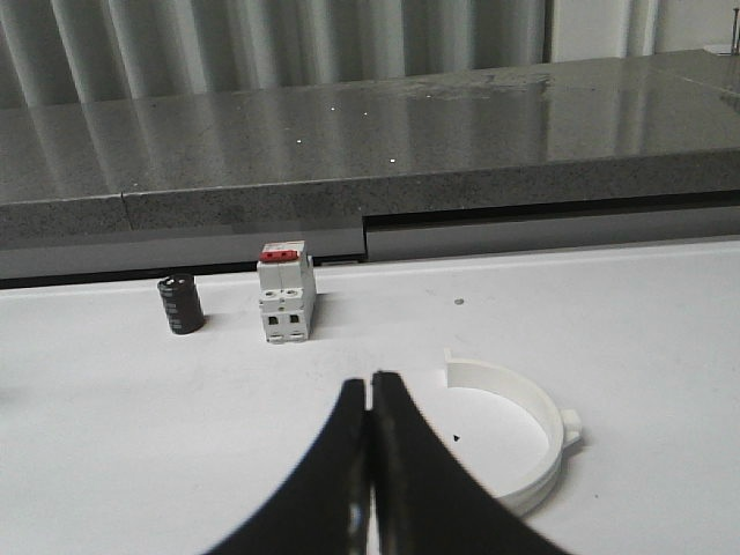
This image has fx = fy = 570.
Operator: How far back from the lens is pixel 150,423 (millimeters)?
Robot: 399
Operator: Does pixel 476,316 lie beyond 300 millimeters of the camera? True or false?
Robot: True.
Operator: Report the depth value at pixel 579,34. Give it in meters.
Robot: 0.986
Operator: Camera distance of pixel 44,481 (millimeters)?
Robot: 358
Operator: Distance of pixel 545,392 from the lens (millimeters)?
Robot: 361
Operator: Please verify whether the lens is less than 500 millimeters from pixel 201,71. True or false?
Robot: False.
